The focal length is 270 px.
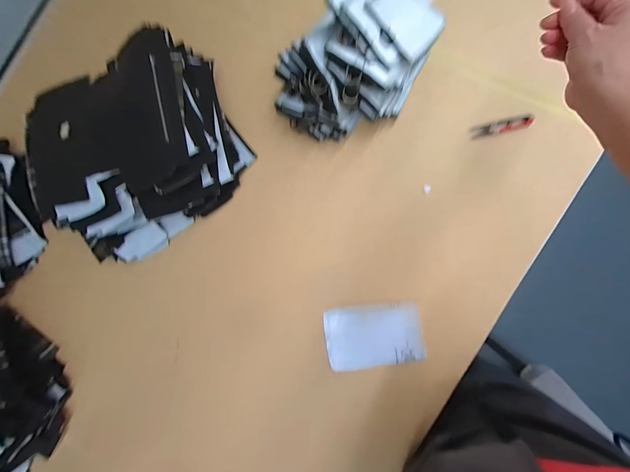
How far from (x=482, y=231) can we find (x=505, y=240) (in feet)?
0.134

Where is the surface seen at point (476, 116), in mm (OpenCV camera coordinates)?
(306, -227, 505)

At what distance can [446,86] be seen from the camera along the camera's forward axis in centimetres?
51.8

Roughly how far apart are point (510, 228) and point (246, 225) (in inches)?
20.53

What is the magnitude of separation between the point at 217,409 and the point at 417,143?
702 millimetres

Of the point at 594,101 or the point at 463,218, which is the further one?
the point at 463,218

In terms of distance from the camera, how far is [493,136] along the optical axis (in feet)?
1.621

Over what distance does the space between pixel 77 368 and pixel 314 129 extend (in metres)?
0.725

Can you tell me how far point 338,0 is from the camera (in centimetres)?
40.9

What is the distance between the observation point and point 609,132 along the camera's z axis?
27.7cm

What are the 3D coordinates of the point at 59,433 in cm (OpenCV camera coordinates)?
(-54.0, 41.8, 56.0)

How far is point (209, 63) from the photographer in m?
0.529

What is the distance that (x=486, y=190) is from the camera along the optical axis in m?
0.494

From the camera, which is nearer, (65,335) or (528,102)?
(528,102)

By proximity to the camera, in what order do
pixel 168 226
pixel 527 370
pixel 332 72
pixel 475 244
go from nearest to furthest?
pixel 332 72 → pixel 475 244 → pixel 168 226 → pixel 527 370

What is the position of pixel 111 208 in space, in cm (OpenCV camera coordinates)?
(-35.8, -4.9, 46.8)

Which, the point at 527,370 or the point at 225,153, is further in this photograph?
the point at 527,370

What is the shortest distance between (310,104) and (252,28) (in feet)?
0.784

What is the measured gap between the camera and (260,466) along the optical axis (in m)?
0.534

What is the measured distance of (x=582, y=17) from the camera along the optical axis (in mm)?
291

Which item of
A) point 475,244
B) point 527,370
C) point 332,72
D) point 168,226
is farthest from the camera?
point 527,370

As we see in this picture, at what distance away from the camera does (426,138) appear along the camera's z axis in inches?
20.40

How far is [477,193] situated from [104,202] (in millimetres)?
676
